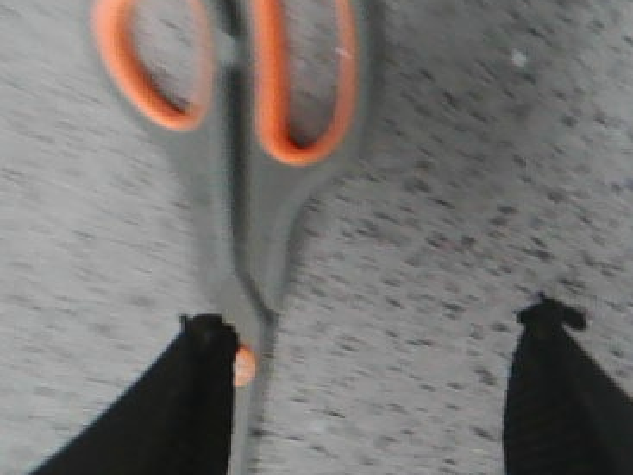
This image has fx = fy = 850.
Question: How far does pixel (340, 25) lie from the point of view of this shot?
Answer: 206 mm

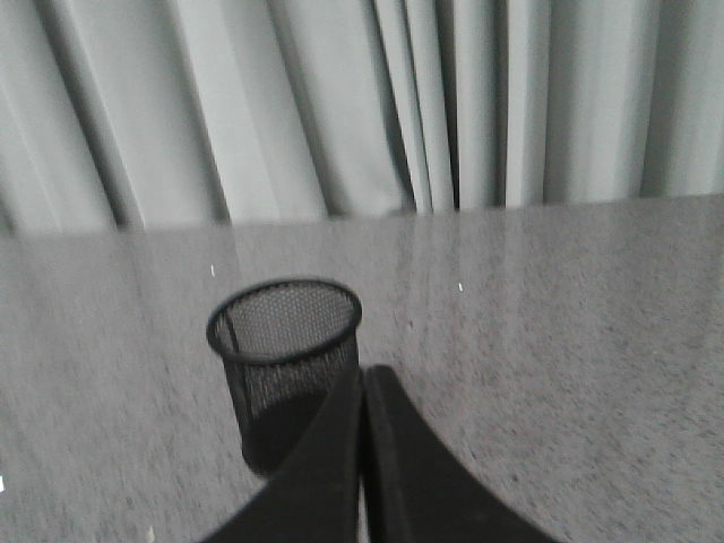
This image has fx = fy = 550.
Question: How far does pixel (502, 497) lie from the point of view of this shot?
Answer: 310 mm

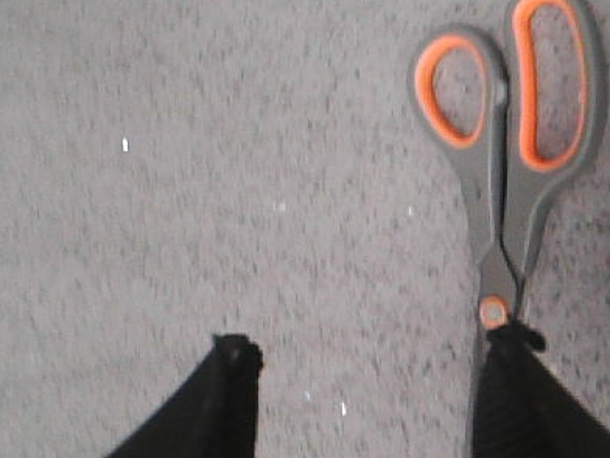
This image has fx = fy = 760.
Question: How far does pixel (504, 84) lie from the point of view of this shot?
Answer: 277 mm

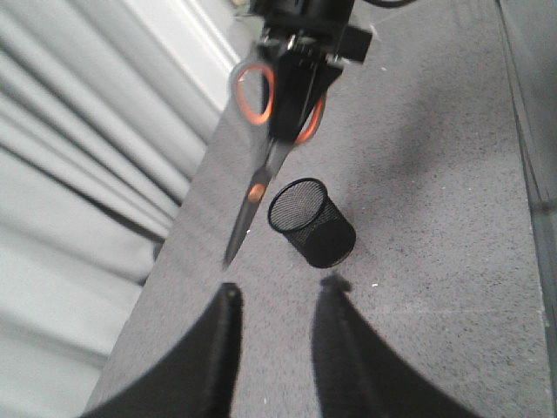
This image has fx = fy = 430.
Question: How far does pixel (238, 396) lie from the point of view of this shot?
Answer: 527 mm

